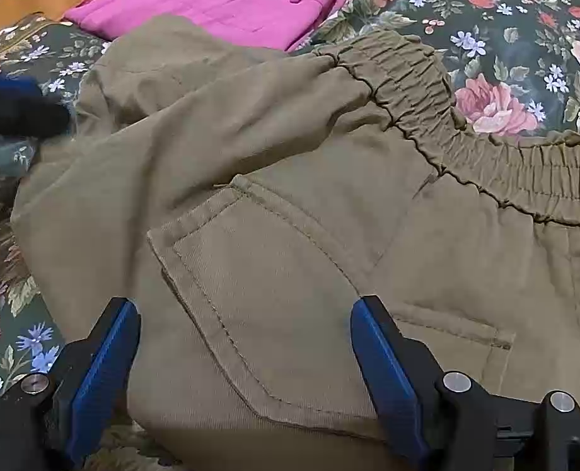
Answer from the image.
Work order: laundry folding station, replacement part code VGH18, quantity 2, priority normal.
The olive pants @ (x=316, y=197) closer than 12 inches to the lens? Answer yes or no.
yes

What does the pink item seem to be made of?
It seems to be made of soft fabric.

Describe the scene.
A brownish-olive garment with a gathered waistband and a stitched pocket lies bunched up on a dark floral cloth. Blue and black gripper parts reach in from the lower edge, and a bright pink piece of fabric is visible at the top.

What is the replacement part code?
VGH18

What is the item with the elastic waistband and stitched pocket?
A pair of pants

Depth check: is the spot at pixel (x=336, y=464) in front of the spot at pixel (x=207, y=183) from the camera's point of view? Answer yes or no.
yes

